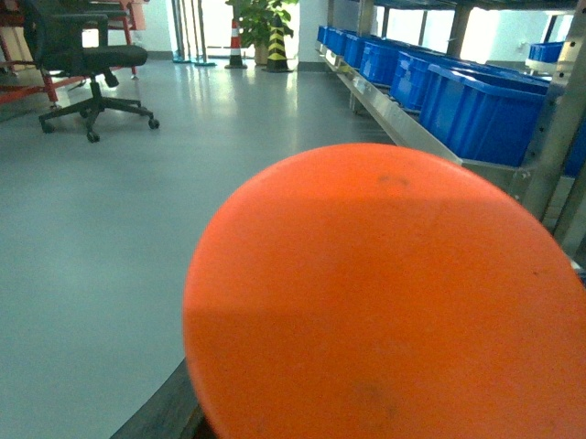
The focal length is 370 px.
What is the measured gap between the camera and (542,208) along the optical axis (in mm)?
784

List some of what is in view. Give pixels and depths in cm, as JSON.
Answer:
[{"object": "orange disc", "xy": [384, 303], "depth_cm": 6.3}]

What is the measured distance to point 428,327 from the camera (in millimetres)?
62

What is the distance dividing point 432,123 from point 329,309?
1058mm

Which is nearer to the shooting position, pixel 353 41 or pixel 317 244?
pixel 317 244

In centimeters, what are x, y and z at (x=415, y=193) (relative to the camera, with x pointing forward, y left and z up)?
(7.2, -2.2, 0.7)

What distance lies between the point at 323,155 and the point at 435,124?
1011 millimetres

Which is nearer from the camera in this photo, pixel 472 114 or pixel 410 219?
pixel 410 219

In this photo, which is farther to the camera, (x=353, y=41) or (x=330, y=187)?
(x=353, y=41)

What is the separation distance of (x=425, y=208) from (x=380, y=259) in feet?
0.046

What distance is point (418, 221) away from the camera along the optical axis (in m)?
0.069

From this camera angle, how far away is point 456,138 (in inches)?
34.27

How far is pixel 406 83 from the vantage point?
51.28 inches

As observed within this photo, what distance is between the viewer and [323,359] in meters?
0.060

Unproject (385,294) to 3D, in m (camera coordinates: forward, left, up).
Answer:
(0.064, -0.015, -0.012)

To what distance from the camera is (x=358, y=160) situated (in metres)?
0.077

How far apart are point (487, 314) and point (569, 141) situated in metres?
0.830

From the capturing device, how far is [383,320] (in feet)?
0.203
